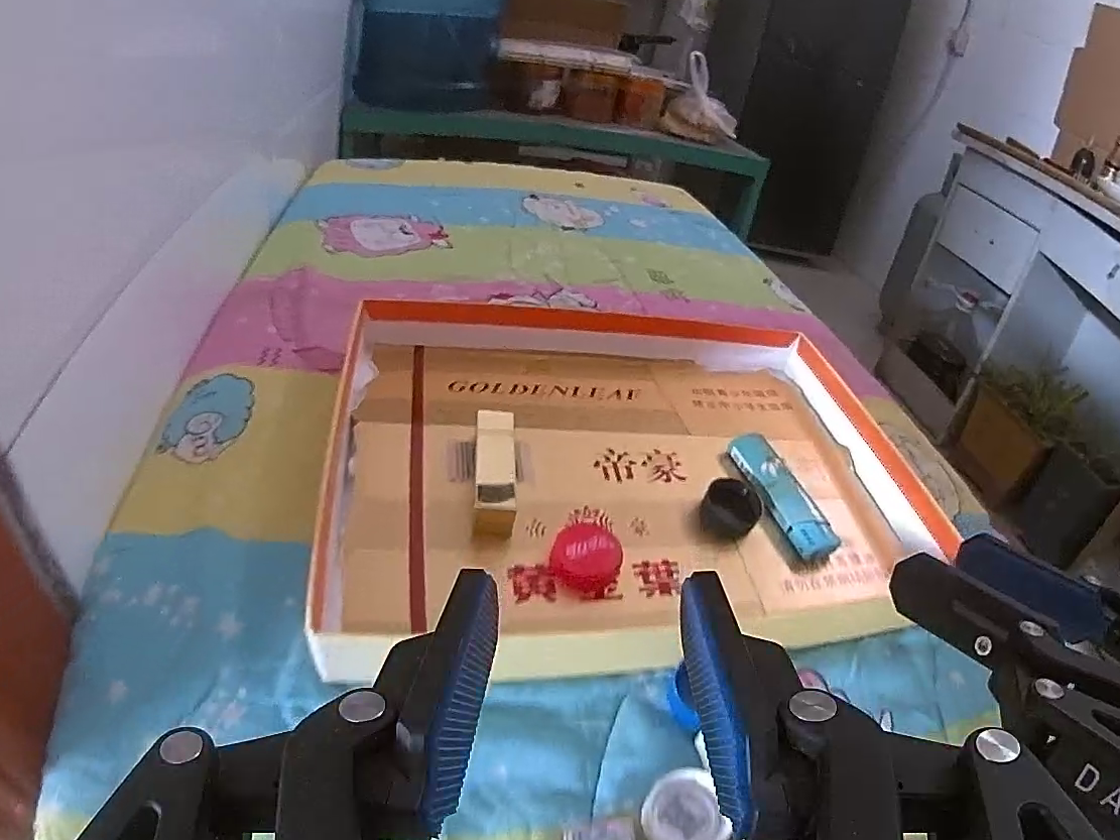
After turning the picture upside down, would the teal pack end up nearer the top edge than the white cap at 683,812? no
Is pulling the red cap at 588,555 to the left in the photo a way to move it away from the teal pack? yes
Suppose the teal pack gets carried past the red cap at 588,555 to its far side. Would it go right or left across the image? left
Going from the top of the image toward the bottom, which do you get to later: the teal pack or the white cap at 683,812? the white cap
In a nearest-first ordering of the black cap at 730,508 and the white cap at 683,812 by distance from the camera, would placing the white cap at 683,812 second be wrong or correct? wrong
